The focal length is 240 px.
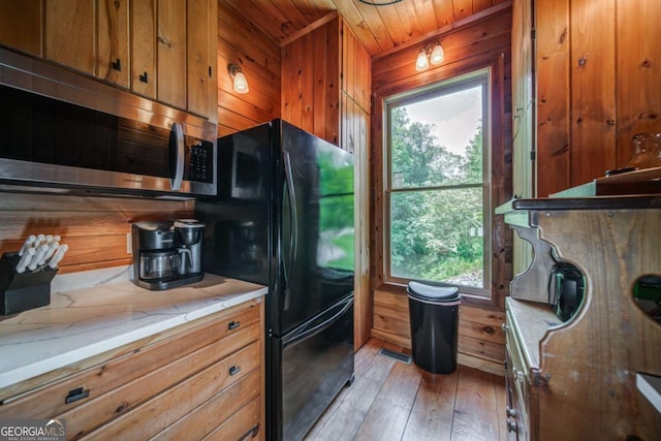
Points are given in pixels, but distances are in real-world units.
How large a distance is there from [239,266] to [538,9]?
204cm

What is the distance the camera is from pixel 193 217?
1.63 meters

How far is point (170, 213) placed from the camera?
1510 millimetres

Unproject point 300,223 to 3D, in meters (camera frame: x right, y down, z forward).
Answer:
(-0.17, 0.02, 1.33)

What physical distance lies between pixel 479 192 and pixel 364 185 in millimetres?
1040

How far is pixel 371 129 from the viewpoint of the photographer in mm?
2561

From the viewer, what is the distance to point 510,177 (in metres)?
1.92

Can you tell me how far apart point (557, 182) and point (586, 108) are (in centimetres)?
34

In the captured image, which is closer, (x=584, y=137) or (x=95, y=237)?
(x=584, y=137)

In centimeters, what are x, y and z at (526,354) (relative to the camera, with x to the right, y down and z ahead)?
(56, 38, 67)

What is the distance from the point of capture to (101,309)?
925 millimetres

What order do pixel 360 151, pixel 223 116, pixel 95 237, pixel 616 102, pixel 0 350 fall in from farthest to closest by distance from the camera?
pixel 360 151
pixel 223 116
pixel 95 237
pixel 616 102
pixel 0 350

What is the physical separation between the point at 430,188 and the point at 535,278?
1.33 m

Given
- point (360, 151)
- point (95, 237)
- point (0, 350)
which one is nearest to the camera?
point (0, 350)

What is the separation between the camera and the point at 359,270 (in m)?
2.30

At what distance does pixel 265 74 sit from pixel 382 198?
1645mm

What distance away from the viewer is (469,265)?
7.04ft

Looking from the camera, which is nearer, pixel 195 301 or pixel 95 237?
pixel 195 301

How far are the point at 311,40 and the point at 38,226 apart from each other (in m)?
2.28

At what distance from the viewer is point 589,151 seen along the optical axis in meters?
1.03

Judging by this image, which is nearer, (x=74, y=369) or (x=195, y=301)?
(x=74, y=369)

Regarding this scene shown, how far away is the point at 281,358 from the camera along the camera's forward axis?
1.19 meters

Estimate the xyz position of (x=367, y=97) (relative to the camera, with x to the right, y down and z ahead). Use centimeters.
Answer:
(38, -128, 246)
